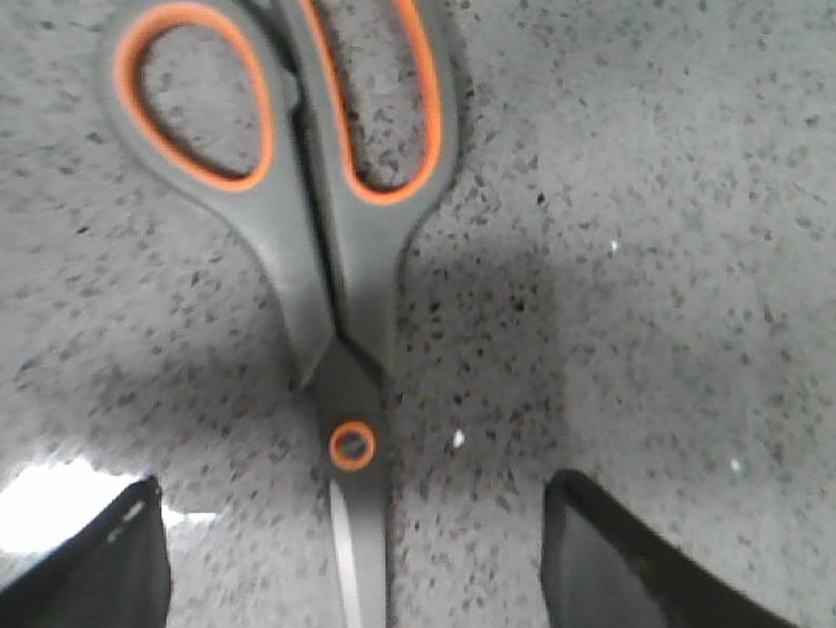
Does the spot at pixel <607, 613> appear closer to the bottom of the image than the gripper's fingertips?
Yes.
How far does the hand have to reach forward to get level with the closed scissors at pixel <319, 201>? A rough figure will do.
Looks like 8 cm.
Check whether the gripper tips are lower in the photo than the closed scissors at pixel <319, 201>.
Yes.
